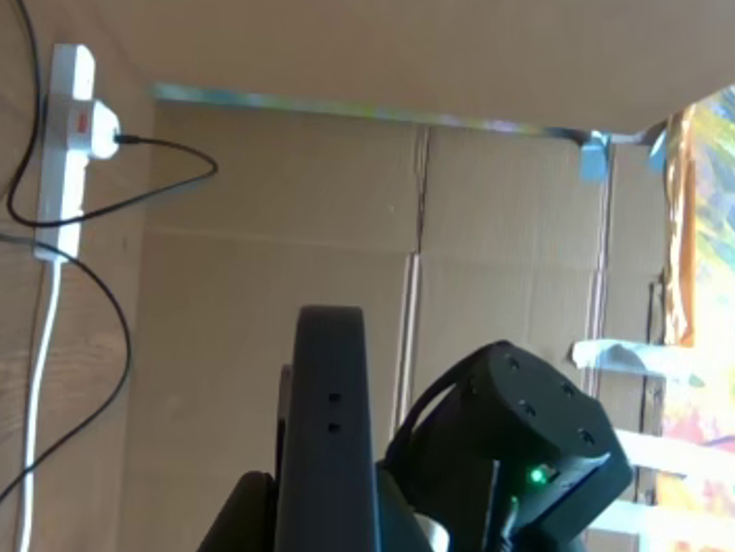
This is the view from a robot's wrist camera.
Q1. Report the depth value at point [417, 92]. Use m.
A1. Point [417, 92] sits about 0.977m away.

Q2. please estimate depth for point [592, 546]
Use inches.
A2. Maybe 45.3in.

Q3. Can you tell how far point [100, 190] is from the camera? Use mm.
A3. Roughly 794mm from the viewpoint.

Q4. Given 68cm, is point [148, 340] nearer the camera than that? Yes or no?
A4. no

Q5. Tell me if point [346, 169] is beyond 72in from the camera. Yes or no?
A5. no

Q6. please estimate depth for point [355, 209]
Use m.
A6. Point [355, 209] sits about 1.115m away.

